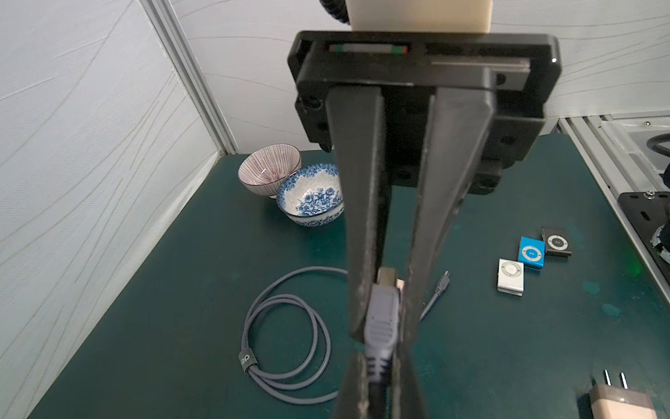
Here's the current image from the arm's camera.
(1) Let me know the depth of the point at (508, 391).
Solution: ~29.9 cm.
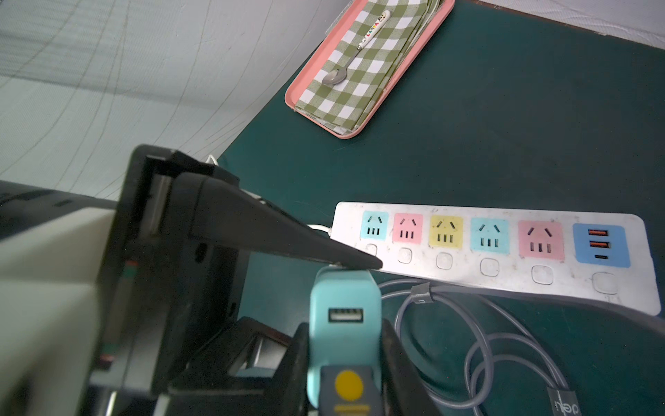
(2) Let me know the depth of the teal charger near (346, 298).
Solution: ~8.1 cm.
